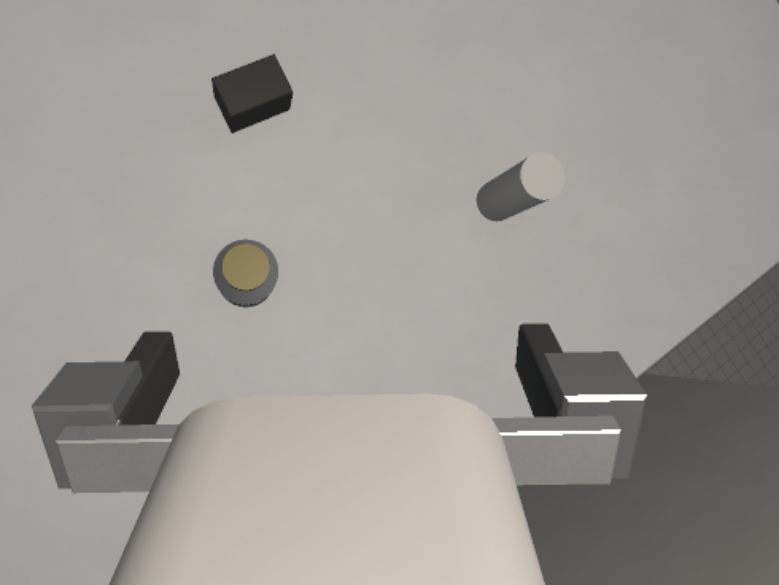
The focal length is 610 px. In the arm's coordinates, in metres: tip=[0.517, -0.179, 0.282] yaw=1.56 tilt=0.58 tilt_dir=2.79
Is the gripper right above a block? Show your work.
Block: pixel (251, 92)
Going straight down, the gripper lands at: (285, 338)
Offset right in the picture ≈ -0.026 m
Offset up in the picture ≈ 0.186 m
Picture right, in the arm's axes = (cos(yaw), sin(yaw)) = (cos(1.56), sin(1.56)) = (0.011, 1.000)
Picture up, in the arm's axes = (-sin(yaw), cos(yaw)) = (-1.000, 0.011)
Move = offset right · picture right + offset up · picture up = -0.026 · (0.011, 1.000) + 0.186 · (-1.000, 0.011) = (-0.186, -0.024) m
New position = tip + move = (0.517, -0.179) + (-0.186, -0.024) = (0.331, -0.203) m
Distance to move = √((-0.186)² + (-0.024)²) = 0.188 m
Lined up (within 0.02 m)? 0.188 ≥ 0.02, so no
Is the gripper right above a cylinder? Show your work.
Cylinder: pixel (522, 186)
Going straight down, the gripper lands at: (285, 338)
Offset right in the picture ≈ 0.169 m
Offset up in the picture ≈ 0.109 m
Picture right, in the arm's axes = (cos(yaw), sin(yaw)) = (cos(1.56), sin(1.56)) = (0.011, 1.000)
Picture up, in the arm's axes = (-sin(yaw), cos(yaw)) = (-1.000, 0.011)
Move = offset right · picture right + offset up · picture up = 0.169 · (0.011, 1.000) + 0.109 · (-1.000, 0.011) = (-0.107, 0.170) m
New position = tip + move = (0.517, -0.179) + (-0.107, 0.170) = (0.410, -0.009) m
Distance to move = √((-0.107)² + 0.170²) = 0.201 m
Lined up (within 0.02 m)? 0.201 ≥ 0.02, so no
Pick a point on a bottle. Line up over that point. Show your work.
Bottle: pixel (245, 272)
Going straight down, the gripper lands at: (285, 338)
Offset right in the picture ≈ -0.030 m
Offset up in the picture ≈ 0.045 m
Picture right, in the arm's axes = (cos(yaw), sin(yaw)) = (cos(1.56), sin(1.56)) = (0.011, 1.000)
Picture up, in the arm's axes = (-sin(yaw), cos(yaw)) = (-1.000, 0.011)
Move = offset right · picture right + offset up · picture up = -0.030 · (0.011, 1.000) + 0.045 · (-1.000, 0.011) = (-0.045, -0.030) m
New position = tip + move = (0.517, -0.179) + (-0.045, -0.030) = (0.472, -0.209) m
Distance to move = √((-0.045)² + (-0.030)²) = 0.054 m
Lined up before the move (within 0.02 m)? 0.054 ≥ 0.02, so no
